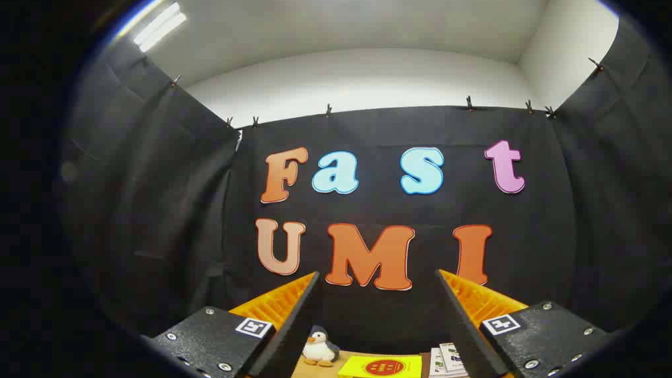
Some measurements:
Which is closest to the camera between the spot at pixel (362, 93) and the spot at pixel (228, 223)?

the spot at pixel (228, 223)

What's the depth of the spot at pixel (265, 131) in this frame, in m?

1.37 m

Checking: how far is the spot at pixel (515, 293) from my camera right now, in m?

0.51 m

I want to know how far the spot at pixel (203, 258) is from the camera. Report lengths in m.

1.05 m

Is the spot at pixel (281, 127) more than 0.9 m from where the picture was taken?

yes

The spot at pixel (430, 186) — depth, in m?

0.81 m

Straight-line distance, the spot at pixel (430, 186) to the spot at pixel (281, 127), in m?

0.99 m

